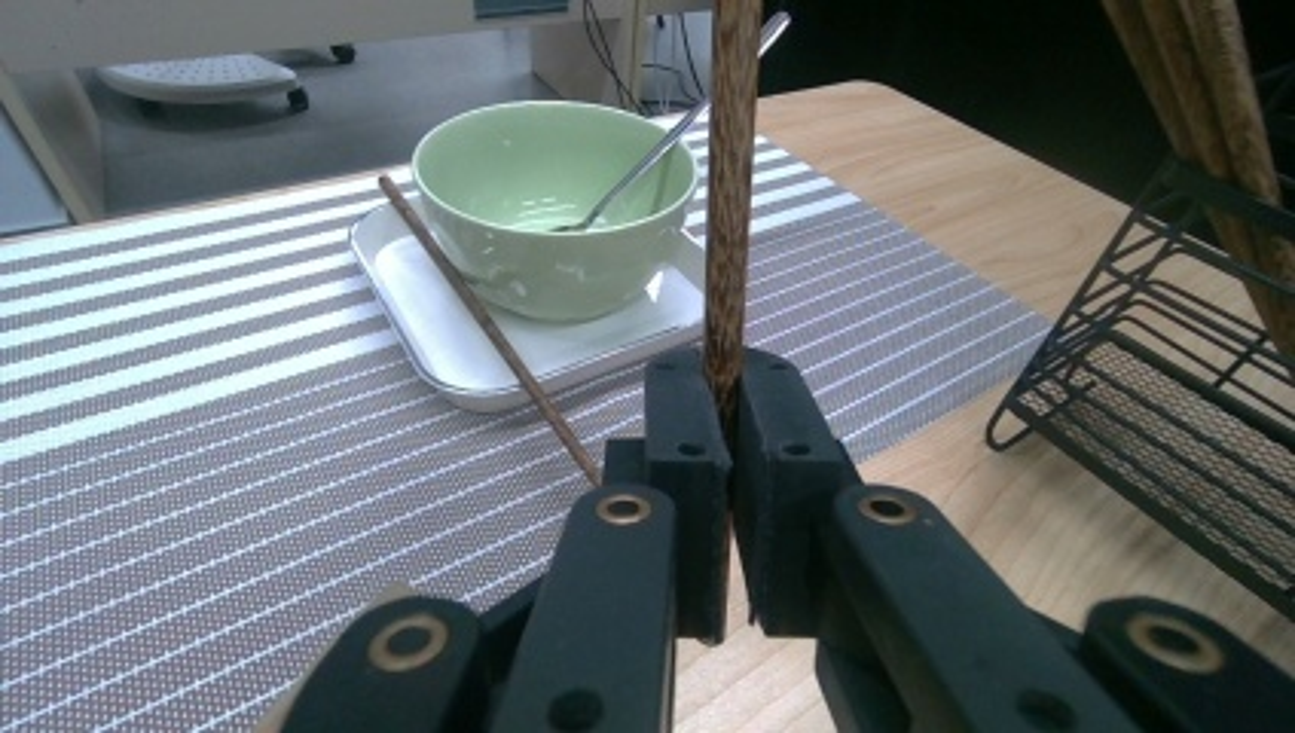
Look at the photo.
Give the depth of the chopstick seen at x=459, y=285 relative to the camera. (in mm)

approx. 286 millimetres

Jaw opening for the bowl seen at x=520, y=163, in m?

approx. 0.100 metres

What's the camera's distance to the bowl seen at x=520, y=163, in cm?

approx. 32.7 centimetres

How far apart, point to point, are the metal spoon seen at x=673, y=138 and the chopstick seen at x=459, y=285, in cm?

approx. 11.9 centimetres

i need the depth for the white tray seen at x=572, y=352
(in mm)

approx. 292 millimetres

